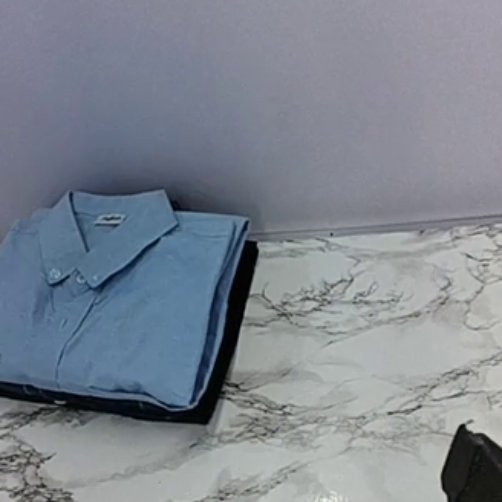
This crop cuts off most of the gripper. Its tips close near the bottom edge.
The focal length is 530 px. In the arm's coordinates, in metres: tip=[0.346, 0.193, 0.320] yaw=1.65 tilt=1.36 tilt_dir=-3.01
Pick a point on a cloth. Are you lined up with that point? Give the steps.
Cloth: pixel (140, 409)
Where the gripper would land, going straight down: below the picture
Offset right in the picture ≈ -0.121 m
Offset up in the picture ≈ 0.197 m
Picture right, in the arm's axes = (cos(yaw), sin(yaw)) = (cos(1.65), sin(1.65)) = (-0.079, 0.997)
Picture up, in the arm's axes = (-sin(yaw), cos(yaw)) = (-0.997, -0.079)
Move = offset right × picture right + offset up × picture up = -0.121 × (-0.079, 0.997) + 0.197 × (-0.997, -0.079) = (-0.187, -0.136) m
New position = tip + move = (0.346, 0.193) + (-0.187, -0.136) = (0.159, 0.057) m
Distance to move = √((-0.187)² + (-0.136)²) = 0.231 m
Lined up (within 0.02 m)? 0.231 ≥ 0.02, so no
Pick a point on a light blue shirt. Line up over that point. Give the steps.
Light blue shirt: pixel (101, 302)
Where the gripper would land, going straight down: below the picture
Offset right in the picture ≈ -0.152 m
Offset up in the picture ≈ 0.292 m
Picture right, in the arm's axes = (cos(yaw), sin(yaw)) = (cos(1.65), sin(1.65)) = (-0.079, 0.997)
Picture up, in the arm's axes = (-sin(yaw), cos(yaw)) = (-0.997, -0.079)
Move = offset right × picture right + offset up × picture up = -0.152 × (-0.079, 0.997) + 0.292 × (-0.997, -0.079) = (-0.279, -0.175) m
New position = tip + move = (0.346, 0.193) + (-0.279, -0.175) = (0.067, 0.018) m
Distance to move = √((-0.279)² + (-0.175)²) = 0.329 m
Lined up before moving (within 0.02 m)? 0.329 ≥ 0.02, so no
